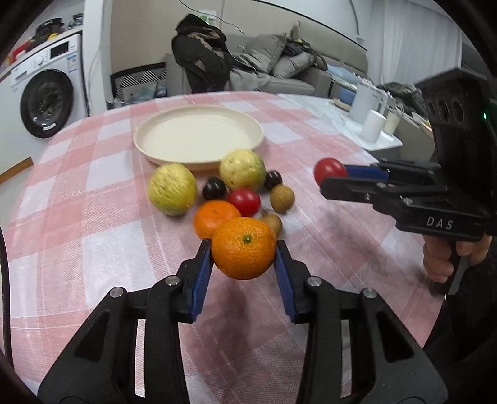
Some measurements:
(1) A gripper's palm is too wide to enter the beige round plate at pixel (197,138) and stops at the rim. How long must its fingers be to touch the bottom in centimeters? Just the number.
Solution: 2.4
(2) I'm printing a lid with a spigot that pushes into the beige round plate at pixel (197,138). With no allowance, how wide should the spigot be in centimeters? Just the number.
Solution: 19.0
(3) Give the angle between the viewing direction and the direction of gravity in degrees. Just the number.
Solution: 44
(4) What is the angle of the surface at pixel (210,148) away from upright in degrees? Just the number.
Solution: 89
